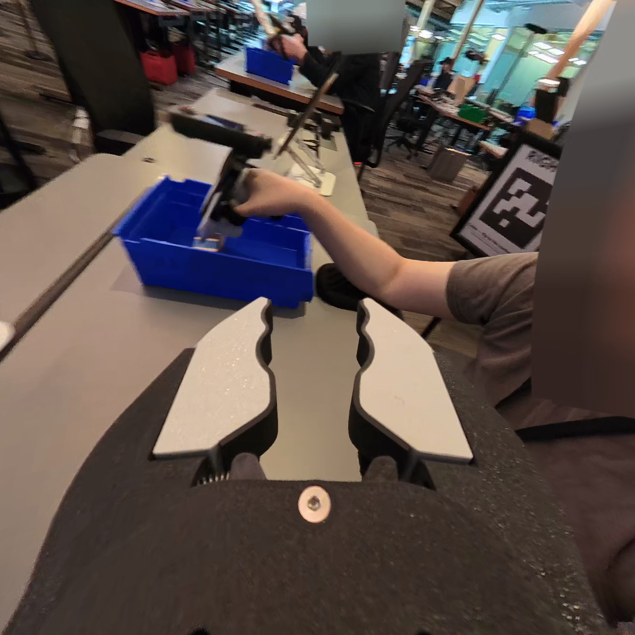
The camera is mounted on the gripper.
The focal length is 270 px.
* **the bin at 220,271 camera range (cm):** 41.5
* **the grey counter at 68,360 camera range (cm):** 33.4
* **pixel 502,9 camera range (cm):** 474.3
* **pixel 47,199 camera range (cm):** 51.7
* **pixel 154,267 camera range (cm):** 40.8
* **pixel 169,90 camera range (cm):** 346.2
